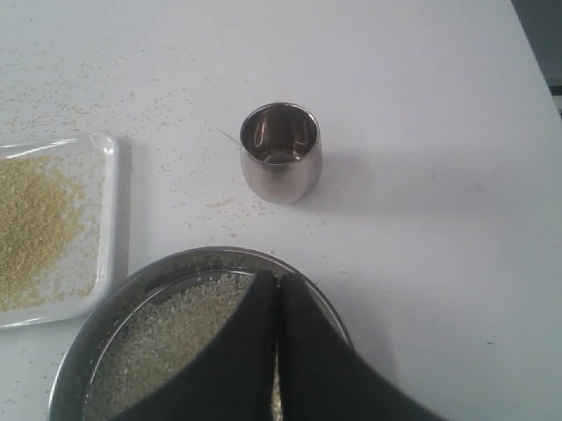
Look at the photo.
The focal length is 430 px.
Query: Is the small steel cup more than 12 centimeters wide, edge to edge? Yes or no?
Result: no
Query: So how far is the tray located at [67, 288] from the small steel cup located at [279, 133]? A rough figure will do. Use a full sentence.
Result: The tray located at [67, 288] and the small steel cup located at [279, 133] sit about 24 centimeters from each other.
